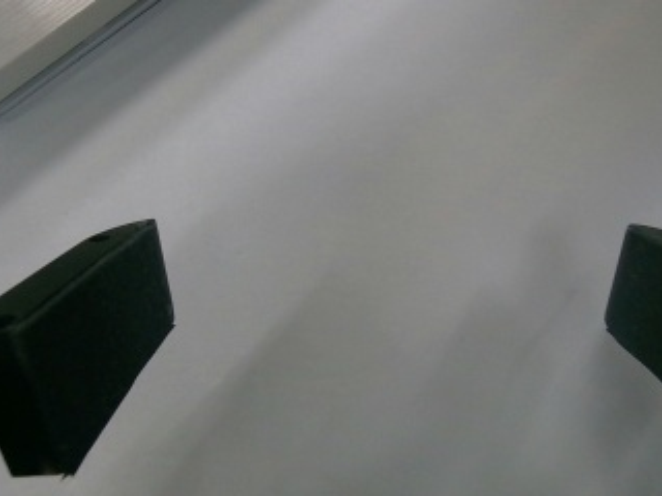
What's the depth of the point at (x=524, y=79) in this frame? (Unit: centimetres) Approximately 14.8 centimetres.
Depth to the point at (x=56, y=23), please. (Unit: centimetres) 18.3 centimetres or so.
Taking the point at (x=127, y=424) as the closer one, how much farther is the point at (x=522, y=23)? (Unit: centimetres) The point at (x=522, y=23) is farther by 3.5 centimetres.
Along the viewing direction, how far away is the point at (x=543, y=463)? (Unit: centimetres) It's roughly 10.0 centimetres from the lens.
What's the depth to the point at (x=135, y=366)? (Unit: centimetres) Estimated at 8.0 centimetres.
